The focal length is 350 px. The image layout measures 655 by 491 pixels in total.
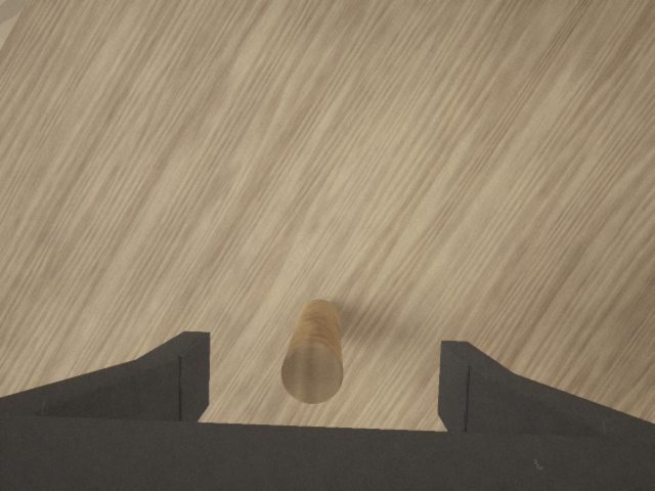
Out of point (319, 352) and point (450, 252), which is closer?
point (319, 352)

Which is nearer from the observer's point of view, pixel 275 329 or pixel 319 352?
pixel 319 352

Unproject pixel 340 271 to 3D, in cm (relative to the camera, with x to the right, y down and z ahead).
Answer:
(0.7, 1.4, 19.4)

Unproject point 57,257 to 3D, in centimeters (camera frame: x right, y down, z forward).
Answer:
(-15.1, 0.7, 19.5)

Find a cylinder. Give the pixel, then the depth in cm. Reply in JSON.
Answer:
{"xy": [314, 355], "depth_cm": 12.2}

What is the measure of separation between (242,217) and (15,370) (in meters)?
0.157

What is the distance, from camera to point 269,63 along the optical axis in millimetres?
188

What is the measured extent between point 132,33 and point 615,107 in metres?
0.262

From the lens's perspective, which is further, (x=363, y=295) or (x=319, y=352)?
(x=363, y=295)

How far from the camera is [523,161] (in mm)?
190

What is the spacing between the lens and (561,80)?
0.187 metres

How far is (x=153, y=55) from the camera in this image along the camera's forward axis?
7.40 inches

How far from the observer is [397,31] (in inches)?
7.32

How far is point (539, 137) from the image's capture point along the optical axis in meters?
0.189

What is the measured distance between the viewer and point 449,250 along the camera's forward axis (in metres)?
0.193

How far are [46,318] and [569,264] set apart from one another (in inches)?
11.57

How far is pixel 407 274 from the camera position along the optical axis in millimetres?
194

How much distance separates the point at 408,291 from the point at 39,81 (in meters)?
0.232
